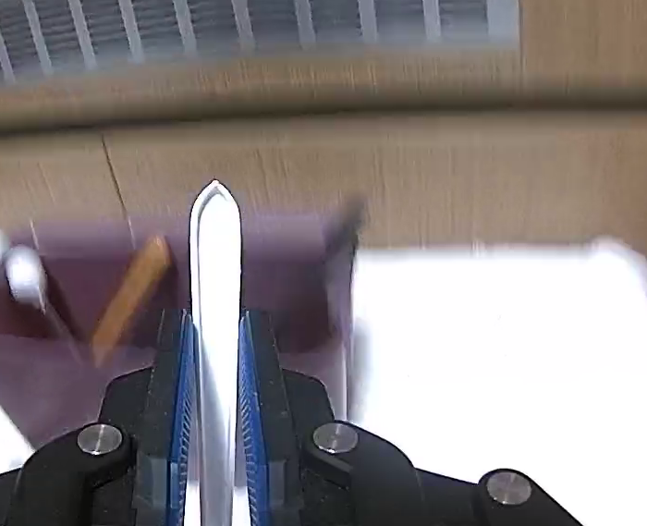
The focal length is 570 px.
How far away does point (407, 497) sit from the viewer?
75 mm

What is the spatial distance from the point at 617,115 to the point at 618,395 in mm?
173

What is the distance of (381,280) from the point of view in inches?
15.16

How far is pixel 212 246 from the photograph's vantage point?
0.467 feet

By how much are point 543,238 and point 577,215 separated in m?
0.029

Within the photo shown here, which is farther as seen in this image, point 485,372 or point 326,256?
point 485,372

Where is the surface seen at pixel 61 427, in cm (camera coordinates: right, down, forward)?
(-12.6, 8.6, 25.5)

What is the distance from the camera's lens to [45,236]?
0.916 feet

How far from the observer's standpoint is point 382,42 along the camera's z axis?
0.316 meters

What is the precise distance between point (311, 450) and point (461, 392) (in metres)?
0.239

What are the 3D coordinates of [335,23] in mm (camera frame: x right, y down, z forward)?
(11, -138, 311)

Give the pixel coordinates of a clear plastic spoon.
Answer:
[217, 480]

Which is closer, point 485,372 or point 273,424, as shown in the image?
point 273,424

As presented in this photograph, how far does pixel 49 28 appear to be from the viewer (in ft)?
1.082

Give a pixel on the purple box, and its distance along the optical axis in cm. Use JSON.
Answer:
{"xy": [291, 286], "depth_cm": 27.0}

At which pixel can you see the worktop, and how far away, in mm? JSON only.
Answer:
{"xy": [494, 360], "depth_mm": 321}

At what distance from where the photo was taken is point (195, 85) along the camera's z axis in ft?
1.142

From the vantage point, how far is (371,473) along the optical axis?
0.080 meters

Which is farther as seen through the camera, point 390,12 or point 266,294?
point 390,12

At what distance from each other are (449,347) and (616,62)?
0.199 meters
